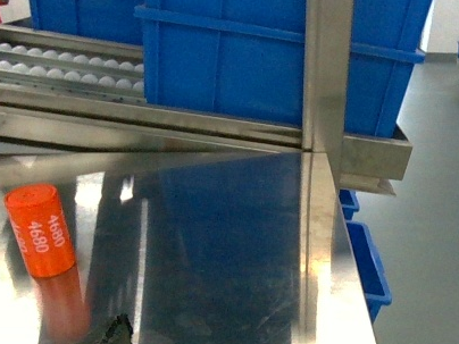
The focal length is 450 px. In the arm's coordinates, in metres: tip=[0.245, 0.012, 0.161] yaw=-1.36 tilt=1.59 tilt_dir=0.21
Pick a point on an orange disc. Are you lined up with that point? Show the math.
Orange disc: at (32, 204)
Going straight down, the gripper lands: below the picture
Error right in the picture ≈ -0.230 m
Error up in the picture ≈ 0.292 m
Picture right, in the arm's axes = (cos(yaw), sin(yaw)) = (cos(-1.36), sin(-1.36)) = (0.209, -0.978)
Picture up, in the arm's axes = (-sin(yaw), cos(yaw)) = (0.978, 0.209)
Move = error right · picture right + error up · picture up = -0.230 · (0.209, -0.978) + 0.292 · (0.978, 0.209) = (0.238, 0.286) m
New position = tip + move = (0.245, 0.012) + (0.238, 0.286) = (0.483, 0.298) m
Distance to move = √(0.238² + 0.286²) = 0.372 m
Lined up (within 0.02 m)? 0.372 ≥ 0.02, so no
